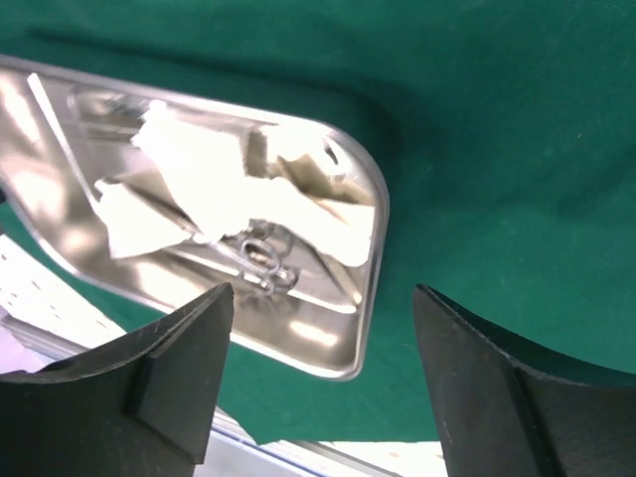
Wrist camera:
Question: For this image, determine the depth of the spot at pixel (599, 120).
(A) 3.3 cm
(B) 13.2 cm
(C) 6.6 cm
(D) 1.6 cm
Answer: B

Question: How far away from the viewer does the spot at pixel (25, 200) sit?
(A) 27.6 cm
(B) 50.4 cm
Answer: A

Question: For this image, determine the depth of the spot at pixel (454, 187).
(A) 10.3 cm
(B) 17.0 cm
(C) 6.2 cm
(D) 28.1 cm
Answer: B

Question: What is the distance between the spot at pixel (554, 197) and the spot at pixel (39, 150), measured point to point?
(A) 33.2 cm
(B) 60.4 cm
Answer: A

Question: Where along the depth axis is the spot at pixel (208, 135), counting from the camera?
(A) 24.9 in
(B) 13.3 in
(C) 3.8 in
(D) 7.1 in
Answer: D

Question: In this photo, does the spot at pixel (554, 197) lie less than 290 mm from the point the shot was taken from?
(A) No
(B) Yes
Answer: B

